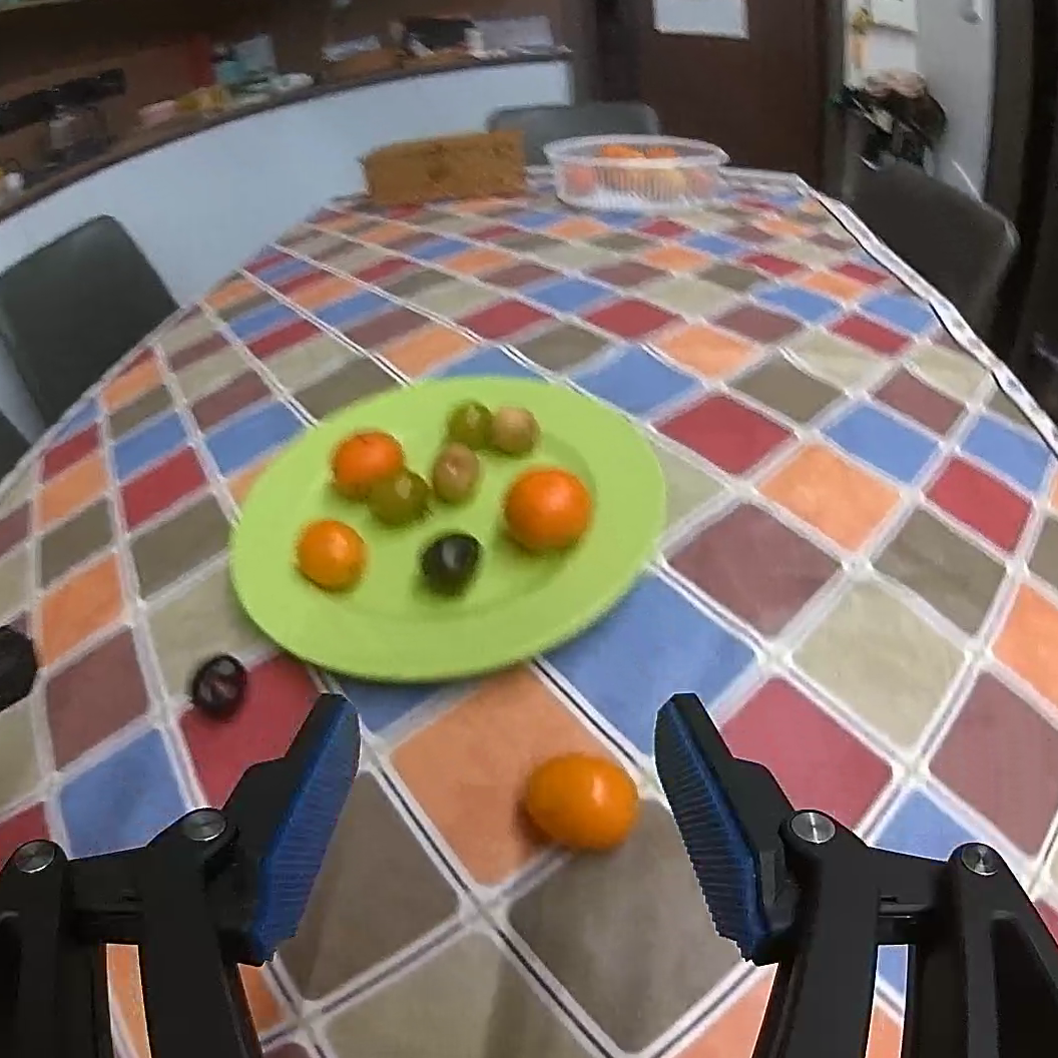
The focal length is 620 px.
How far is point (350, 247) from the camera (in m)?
0.735
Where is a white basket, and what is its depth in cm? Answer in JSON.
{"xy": [589, 179], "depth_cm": 74.7}
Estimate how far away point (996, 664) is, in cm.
21.3
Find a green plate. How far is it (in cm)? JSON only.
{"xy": [523, 605], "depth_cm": 25.7}
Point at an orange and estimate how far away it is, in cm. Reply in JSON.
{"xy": [578, 800], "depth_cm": 18.2}
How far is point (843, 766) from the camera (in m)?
0.198
